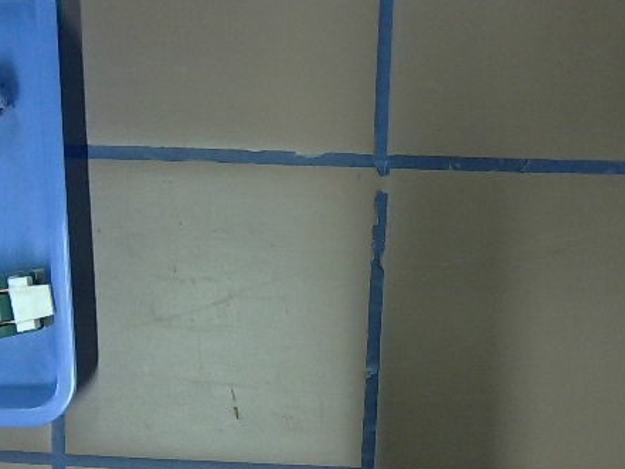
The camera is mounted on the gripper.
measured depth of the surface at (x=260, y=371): 50 centimeters.
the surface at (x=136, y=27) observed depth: 48 centimeters.
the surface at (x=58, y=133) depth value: 47 centimeters.
